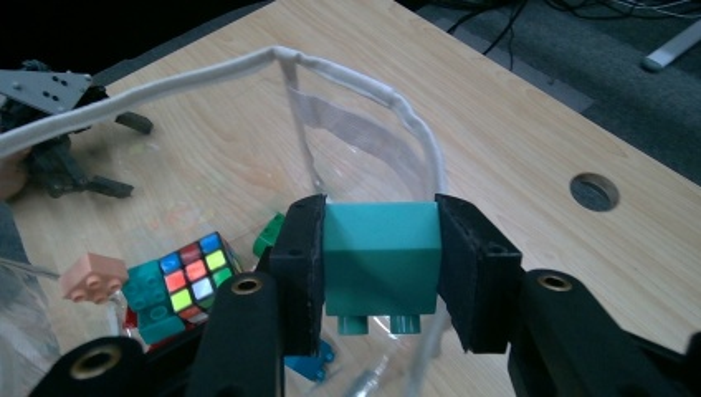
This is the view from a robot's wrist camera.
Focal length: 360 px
From the camera, how far is the teal building brick near (381, 255) in m? If something is missing from the image, reply "null".
0.092 meters
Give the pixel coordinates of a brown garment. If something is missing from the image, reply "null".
null
I need to know which is nearer the camera, the surface at (554, 194) or the white piping near (356, 75). If something is missing from the image, reply "null".
the white piping near (356, 75)
